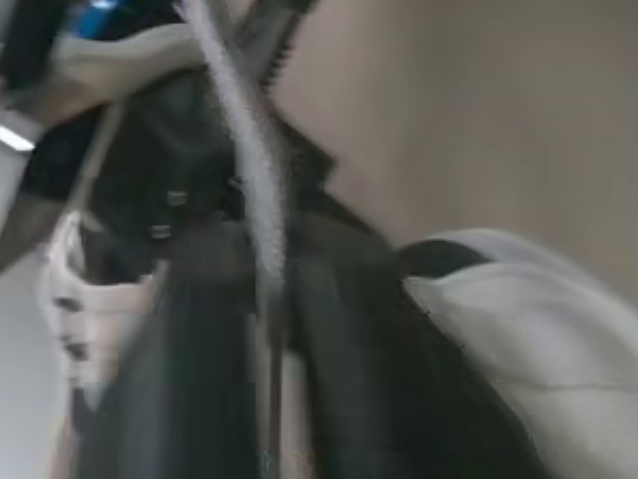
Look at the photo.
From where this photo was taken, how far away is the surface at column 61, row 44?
18.1 centimetres.
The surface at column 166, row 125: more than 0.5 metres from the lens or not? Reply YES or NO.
NO.
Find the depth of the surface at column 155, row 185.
20.6 centimetres.
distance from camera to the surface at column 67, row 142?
18.1 centimetres.
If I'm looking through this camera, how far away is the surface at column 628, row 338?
16.9 centimetres.
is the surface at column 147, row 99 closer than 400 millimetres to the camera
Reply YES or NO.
YES.
